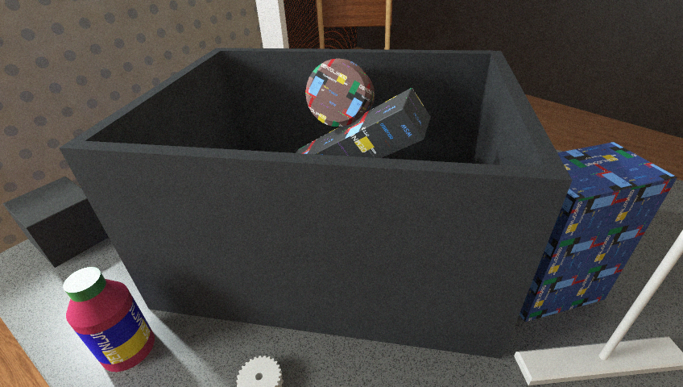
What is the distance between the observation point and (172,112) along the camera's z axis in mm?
441

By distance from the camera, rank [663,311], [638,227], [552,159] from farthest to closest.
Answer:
[663,311]
[638,227]
[552,159]

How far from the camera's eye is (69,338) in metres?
0.418

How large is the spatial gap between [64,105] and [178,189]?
578 mm

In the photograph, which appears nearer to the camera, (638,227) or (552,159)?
(552,159)

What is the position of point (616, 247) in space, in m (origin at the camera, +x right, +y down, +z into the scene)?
(0.274, 0.053, 0.371)

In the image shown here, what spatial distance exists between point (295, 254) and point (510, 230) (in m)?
0.182

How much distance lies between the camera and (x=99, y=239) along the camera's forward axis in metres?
0.543

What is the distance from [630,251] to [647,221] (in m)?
0.042

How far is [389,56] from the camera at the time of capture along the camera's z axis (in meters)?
0.501

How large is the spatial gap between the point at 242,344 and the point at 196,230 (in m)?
0.144

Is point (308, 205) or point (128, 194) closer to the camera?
point (308, 205)

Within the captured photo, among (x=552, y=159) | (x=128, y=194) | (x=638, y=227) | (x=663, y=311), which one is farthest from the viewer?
(x=663, y=311)

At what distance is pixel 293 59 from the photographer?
20.74 inches

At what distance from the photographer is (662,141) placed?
224.8 cm

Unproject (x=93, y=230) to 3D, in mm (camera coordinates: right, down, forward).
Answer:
(-354, 53, 531)

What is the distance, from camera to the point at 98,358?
0.372 m

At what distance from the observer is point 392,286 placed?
34.4 cm

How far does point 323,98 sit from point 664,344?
0.436 meters

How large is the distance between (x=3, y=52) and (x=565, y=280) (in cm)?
88.6

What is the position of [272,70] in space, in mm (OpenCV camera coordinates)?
(-100, -179, 542)

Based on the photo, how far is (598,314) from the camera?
41.5 centimetres

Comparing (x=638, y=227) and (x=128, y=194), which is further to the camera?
(x=638, y=227)
